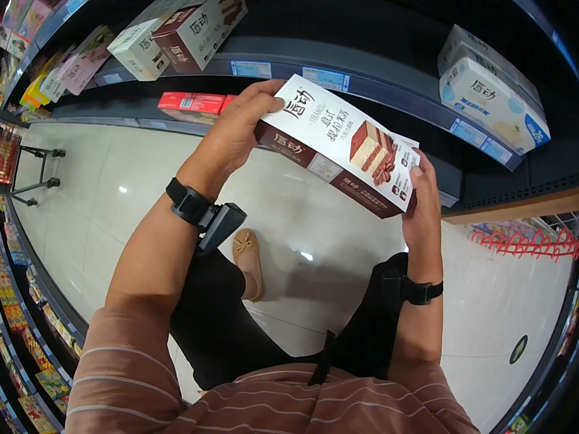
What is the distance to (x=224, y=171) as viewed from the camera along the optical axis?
266 mm

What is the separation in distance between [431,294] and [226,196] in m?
0.739

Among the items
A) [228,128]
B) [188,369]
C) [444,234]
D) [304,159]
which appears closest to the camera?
[228,128]

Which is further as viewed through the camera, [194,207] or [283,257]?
[283,257]

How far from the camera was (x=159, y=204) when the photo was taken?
0.235m

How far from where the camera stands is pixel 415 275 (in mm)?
300

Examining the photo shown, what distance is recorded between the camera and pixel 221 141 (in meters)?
0.235

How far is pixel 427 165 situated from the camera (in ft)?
0.982

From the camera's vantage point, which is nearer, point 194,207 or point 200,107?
point 194,207

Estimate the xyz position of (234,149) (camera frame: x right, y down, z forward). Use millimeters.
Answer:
(-64, -81, 251)

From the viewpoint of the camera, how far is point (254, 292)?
0.672 meters

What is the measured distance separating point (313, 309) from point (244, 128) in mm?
641

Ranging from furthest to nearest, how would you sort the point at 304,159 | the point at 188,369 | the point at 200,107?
the point at 200,107
the point at 188,369
the point at 304,159

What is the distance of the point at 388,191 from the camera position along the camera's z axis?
27.1 centimetres

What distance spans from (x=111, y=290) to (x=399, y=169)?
422 mm

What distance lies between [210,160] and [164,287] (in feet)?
0.542

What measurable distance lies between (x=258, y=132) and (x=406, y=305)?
36.5 centimetres

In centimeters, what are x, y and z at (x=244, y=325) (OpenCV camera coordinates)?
(-9.7, 24.8, 45.7)

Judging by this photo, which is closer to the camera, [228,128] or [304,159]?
[228,128]

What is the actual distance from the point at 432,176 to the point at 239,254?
604 mm

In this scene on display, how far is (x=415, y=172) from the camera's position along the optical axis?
0.272 m

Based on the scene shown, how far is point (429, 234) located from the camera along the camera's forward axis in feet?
0.897

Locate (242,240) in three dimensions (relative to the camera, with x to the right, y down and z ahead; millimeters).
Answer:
(-157, 78, 736)
